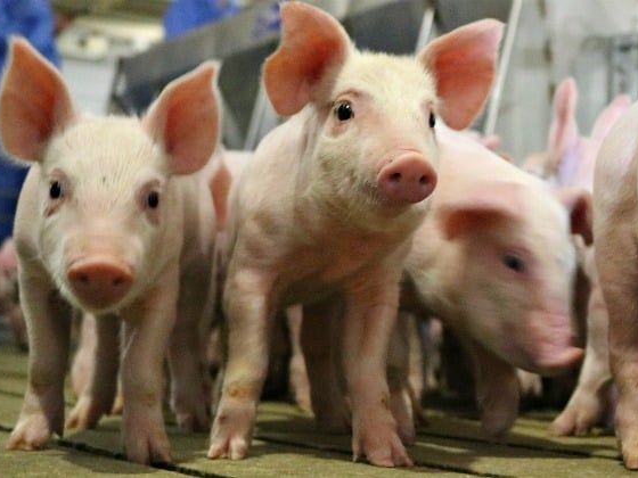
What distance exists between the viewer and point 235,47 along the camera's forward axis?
247 inches

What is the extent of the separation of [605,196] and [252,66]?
4.11 m

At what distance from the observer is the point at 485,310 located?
2558 millimetres

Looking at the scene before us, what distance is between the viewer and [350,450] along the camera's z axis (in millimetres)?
2443

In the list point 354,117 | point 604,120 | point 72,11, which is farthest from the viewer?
point 72,11

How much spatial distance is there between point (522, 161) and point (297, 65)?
8.07ft

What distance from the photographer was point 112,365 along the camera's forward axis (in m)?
2.78

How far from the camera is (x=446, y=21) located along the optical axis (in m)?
4.61

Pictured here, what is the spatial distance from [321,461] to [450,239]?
689mm

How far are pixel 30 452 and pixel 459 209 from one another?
108 centimetres

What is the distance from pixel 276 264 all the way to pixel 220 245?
0.70 metres

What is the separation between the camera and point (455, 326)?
109 inches

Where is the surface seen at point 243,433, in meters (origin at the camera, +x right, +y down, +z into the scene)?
(-0.15, 0.39, 2.28)

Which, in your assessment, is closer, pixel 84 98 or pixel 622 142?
pixel 622 142

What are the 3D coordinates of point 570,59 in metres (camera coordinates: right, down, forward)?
(1.07, -0.77, 4.85)

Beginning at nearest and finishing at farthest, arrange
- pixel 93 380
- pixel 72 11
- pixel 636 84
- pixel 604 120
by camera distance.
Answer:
pixel 93 380 → pixel 604 120 → pixel 636 84 → pixel 72 11

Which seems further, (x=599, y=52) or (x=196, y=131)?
(x=599, y=52)

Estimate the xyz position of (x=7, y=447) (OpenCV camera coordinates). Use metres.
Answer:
(-0.62, 0.42, 2.26)

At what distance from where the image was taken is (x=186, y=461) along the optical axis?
2.19 metres

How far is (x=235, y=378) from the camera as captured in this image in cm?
233

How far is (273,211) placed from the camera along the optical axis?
240 centimetres

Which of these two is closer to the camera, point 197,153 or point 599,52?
point 197,153

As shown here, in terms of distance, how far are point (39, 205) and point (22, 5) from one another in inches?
190
